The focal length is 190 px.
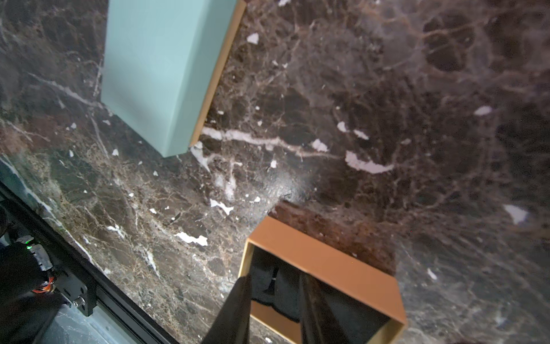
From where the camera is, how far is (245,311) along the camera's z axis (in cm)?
8.5

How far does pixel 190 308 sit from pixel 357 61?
0.223 metres

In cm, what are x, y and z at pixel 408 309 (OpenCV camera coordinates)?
(7.4, 6.7, 10.4)

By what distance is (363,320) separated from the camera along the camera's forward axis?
0.094 metres

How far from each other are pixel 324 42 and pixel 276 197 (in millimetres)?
76

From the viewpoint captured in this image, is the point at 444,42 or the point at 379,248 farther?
the point at 379,248

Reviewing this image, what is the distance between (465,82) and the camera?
0.237ft

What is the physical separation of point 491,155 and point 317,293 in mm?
86

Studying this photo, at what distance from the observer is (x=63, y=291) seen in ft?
0.886

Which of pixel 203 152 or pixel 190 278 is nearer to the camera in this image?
pixel 203 152

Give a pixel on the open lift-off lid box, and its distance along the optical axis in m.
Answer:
(321, 247), 0.106 m

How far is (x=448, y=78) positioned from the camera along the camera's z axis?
7.4cm

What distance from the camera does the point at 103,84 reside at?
10.5 centimetres

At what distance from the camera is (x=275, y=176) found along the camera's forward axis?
0.368 ft

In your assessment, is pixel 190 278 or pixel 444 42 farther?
pixel 190 278

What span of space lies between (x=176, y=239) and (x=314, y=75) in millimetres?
154

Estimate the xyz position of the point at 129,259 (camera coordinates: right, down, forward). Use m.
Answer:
(-0.148, 0.081, 0.201)

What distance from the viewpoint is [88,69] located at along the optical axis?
147mm
